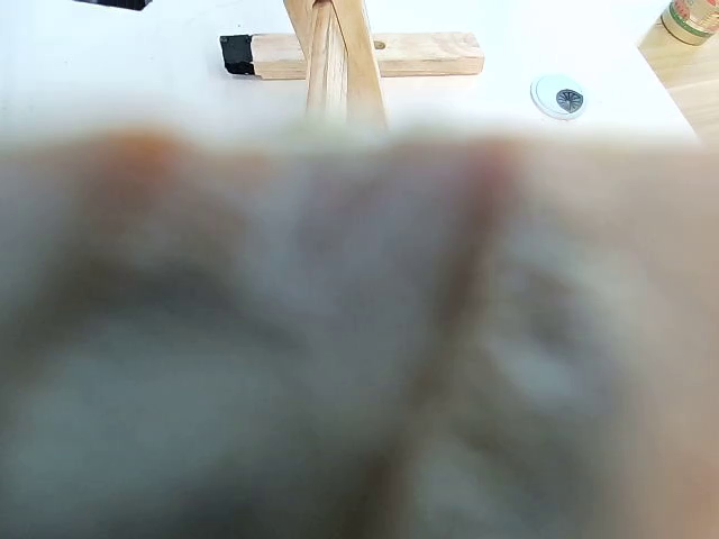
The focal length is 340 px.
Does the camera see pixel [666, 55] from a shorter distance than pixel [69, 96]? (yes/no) no
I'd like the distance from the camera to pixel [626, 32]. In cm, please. Pixel [626, 32] has a depth from the camera of 33.5 centimeters.
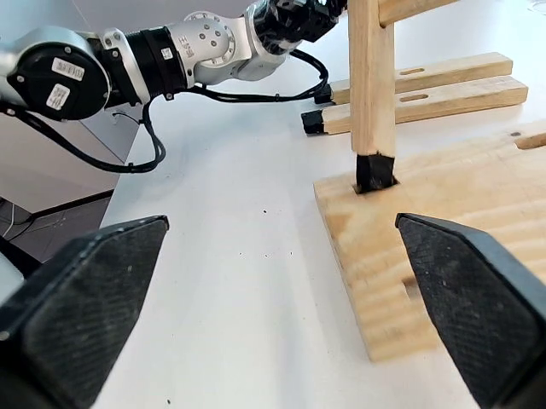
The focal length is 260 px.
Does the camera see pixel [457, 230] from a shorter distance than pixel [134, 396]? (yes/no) yes
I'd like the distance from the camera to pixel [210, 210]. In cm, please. Pixel [210, 210] has a depth from the camera of 28.3 centimeters.
